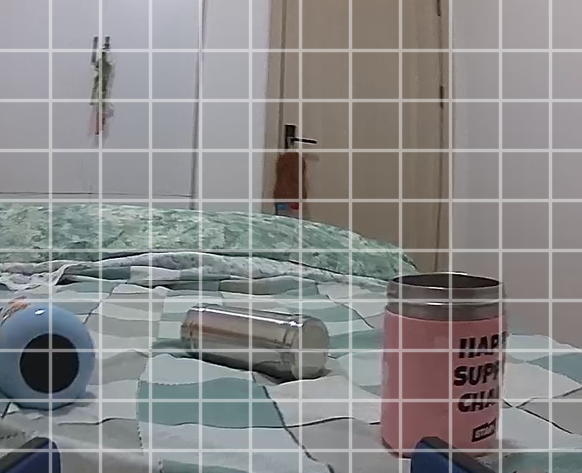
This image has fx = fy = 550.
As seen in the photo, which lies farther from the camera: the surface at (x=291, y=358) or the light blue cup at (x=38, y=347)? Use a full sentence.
Of the surface at (x=291, y=358) and the light blue cup at (x=38, y=347), the one farther from the camera is the surface at (x=291, y=358).
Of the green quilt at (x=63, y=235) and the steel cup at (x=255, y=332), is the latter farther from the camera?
no
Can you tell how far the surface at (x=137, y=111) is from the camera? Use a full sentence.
The depth of the surface at (x=137, y=111) is 2264 mm.
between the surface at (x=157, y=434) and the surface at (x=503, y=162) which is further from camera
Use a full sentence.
In this photo, of the surface at (x=157, y=434) and the surface at (x=503, y=162), the more distant one is the surface at (x=503, y=162).
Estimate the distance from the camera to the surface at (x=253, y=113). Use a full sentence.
Relative to the camera, the surface at (x=253, y=113) sits at a depth of 2384 mm.
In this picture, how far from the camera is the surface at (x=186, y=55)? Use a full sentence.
The z-distance from the camera to the surface at (x=186, y=55) is 2308 mm.
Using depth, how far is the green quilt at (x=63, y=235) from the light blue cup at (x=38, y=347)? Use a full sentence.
Measured point to point, the green quilt at (x=63, y=235) and the light blue cup at (x=38, y=347) are 836 mm apart.
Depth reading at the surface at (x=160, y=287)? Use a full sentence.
The camera depth at the surface at (x=160, y=287) is 1042 mm.
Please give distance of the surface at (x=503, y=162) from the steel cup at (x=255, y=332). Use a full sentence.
Going straight from the surface at (x=503, y=162) to the steel cup at (x=255, y=332) covers 2033 mm.
